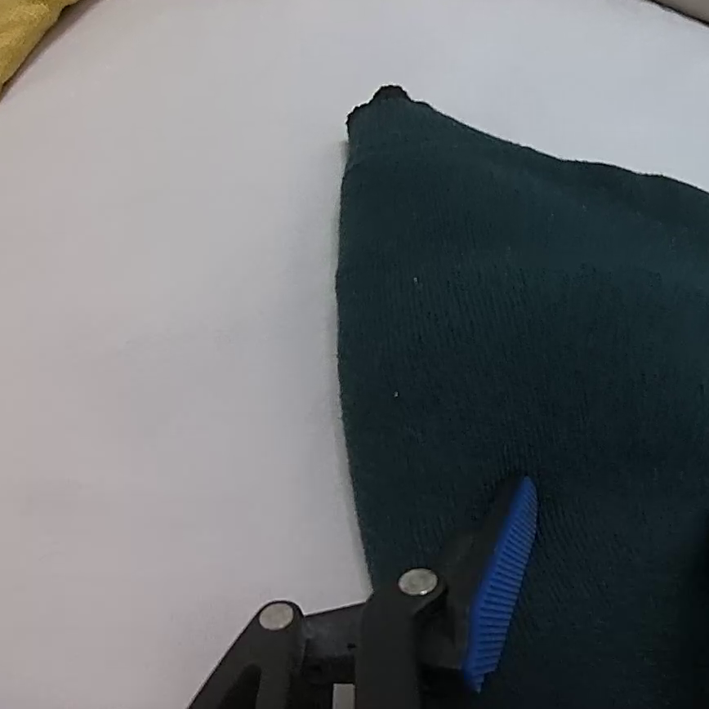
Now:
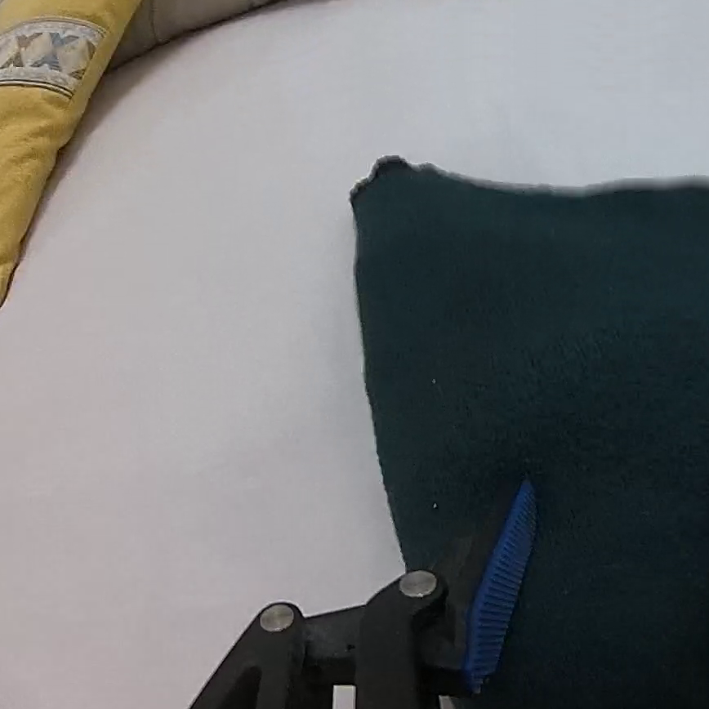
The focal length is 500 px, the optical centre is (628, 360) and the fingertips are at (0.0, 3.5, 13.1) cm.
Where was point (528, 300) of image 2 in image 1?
[514, 236]
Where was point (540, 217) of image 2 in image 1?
[524, 172]
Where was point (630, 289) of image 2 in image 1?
[606, 246]
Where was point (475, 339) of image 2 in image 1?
[461, 259]
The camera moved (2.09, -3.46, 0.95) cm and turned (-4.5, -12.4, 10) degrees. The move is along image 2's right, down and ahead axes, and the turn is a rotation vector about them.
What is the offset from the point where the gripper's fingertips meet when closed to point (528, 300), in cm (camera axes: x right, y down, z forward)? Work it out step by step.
Match in image 1: (514, 236)
Lens distortion: small
Corrected for the turn = (514, 236) rotated by (4.5, 12.4, -10) degrees = (600, 210)
Shift in y = 210 - 300 = -90 px
Pixels from centre = 210 - 360 = -150 px
Depth = (focal length * move down - pixels from centre * move ahead) / shift = (500 * (-3.46) - (-150) * 0.95) / (-90) = (-1730 - (-142.5)) / (-90) = -1587.5 / (-90) = 17.6 cm
Right of the camera = (x - centre x) * depth / focal length = (528 - 628) * 17.6 / 500 = -3.5 cm
Down from the camera = (y - centre y) * depth / focal length = (300 - 360) * 17.6 / 500 = -2.1 cm
Offset = (right, down, depth) - fingertips = (-3.5, -2.1, 17.6) - (0.0, 3.5, 13.1) = (-3.5, -5.6, 4.5) cm
Would the fingertips close on that exact spot? no
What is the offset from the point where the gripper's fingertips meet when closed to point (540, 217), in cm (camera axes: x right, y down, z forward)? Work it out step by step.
Match in image 1: (524, 172)
Lens distortion: too large to triangulate
Depth: about 19.1 cm
Right of the camera: about -3.5 cm
Down from the camera: about -5.7 cm
Offset = (right, down, depth) - fingertips = (-3.5, -5.7, 19.1) - (0.0, 3.5, 13.1) = (-3.5, -9.2, 6.0) cm
Would the fingertips close on that exact spot? no
